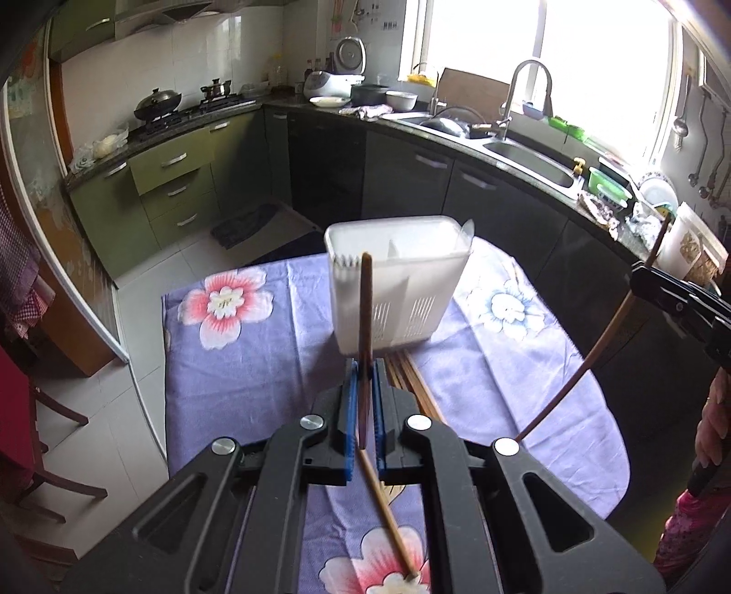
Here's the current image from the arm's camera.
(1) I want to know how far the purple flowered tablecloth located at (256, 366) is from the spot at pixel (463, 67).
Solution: About 168.8 centimetres
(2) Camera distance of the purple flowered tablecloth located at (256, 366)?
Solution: About 33.9 centimetres
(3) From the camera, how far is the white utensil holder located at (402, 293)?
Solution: About 28.5 centimetres
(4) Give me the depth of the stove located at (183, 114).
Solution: About 121.4 centimetres
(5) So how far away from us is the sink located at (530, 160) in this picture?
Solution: About 92.3 centimetres
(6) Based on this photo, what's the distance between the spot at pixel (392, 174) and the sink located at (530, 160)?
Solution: About 60.4 centimetres
